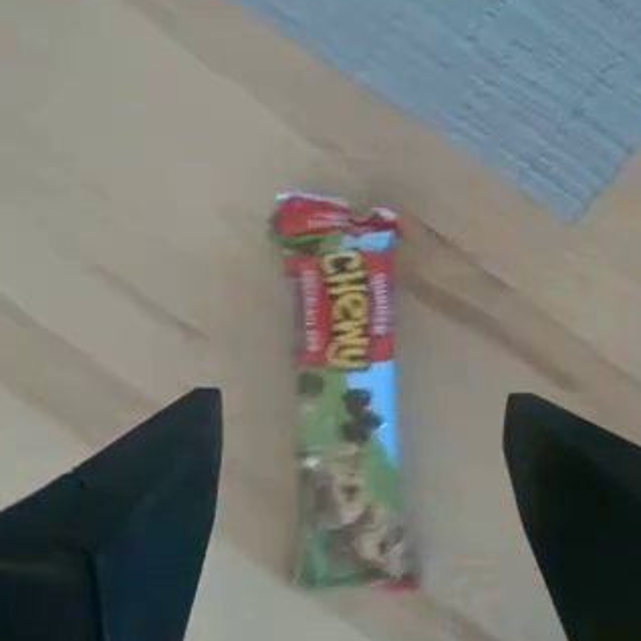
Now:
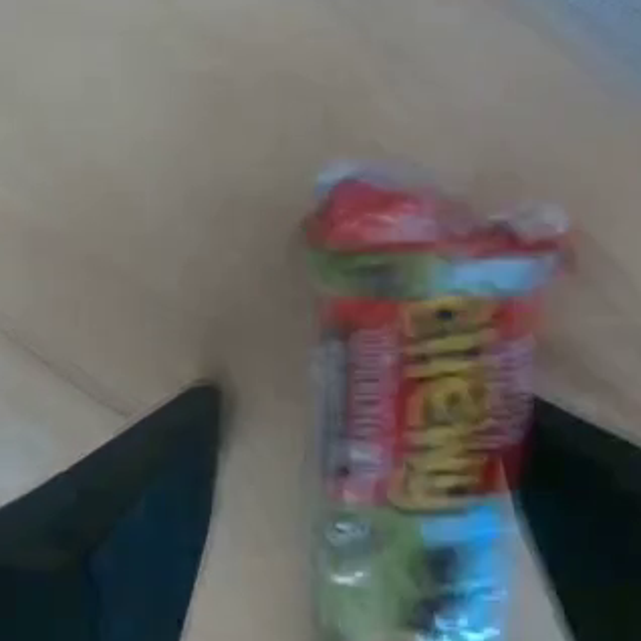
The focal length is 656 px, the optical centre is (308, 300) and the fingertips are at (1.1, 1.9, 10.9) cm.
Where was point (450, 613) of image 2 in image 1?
[363, 430]
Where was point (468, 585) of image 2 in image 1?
[372, 413]
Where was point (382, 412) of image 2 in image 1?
[317, 313]
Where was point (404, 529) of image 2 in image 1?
[333, 380]
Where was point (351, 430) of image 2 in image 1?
[303, 324]
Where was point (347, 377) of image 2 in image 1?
[299, 296]
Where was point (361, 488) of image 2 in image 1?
[310, 356]
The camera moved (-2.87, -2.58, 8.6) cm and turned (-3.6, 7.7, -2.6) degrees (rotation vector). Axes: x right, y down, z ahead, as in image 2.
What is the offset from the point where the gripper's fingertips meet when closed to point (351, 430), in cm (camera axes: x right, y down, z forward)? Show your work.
Match in image 1: (303, 324)
Lens distortion: small
Without the rotation = (303, 324) rotated by (3.6, -7.7, 2.6) degrees = (214, 280)
Shift in y = 280 - 430 = -150 px
Pixels from centre = 280 - 300 = -20 px
Depth = (focal length * move down - pixels from centre * move ahead) / shift = (656 * (-2.58) - (-20) * 8.6) / (-150) = (-1692.48 - (-172)) / (-150) = -1520.48 / (-150) = 10.1 cm
Right of the camera = (x - centre x) * depth / focal length = (351 - 308) * 10.1 / 656 = 0.7 cm
Down from the camera = (y - centre y) * depth / focal length = (430 - 300) * 10.1 / 656 = 2.0 cm
Offset = (right, down, depth) - fingertips = (0.7, 2.0, 10.1) - (1.1, 1.9, 10.9) = (-0.4, 0.1, -0.8) cm
Between the fingers? yes
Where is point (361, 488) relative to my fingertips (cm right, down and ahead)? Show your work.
Match in image 1: (310, 356)
Lens distortion: small
Without the rotation = (310, 356) rotated by (3.6, -7.7, 2.6) degrees = (220, 313)
Shift in y = 313 - 488 = -175 px
Pixels from centre = 313 - 300 = 13 px
Depth = (focal length * move down - pixels from centre * move ahead) / shift = (656 * (-2.58) - 13 * 8.6) / (-175) = (-1692.48 - 111.8) / (-175) = -1804.28 / (-175) = 10.3 cm
Right of the camera = (x - centre x) * depth / focal length = (361 - 308) * 10.3 / 656 = 0.8 cm
Down from the camera = (y - centre y) * depth / focal length = (488 - 300) * 10.3 / 656 = 3.0 cm
Offset = (right, down, depth) - fingertips = (0.8, 3.0, 10.3) - (1.1, 1.9, 10.9) = (-0.3, 1.1, -0.6) cm
Between the fingers? yes
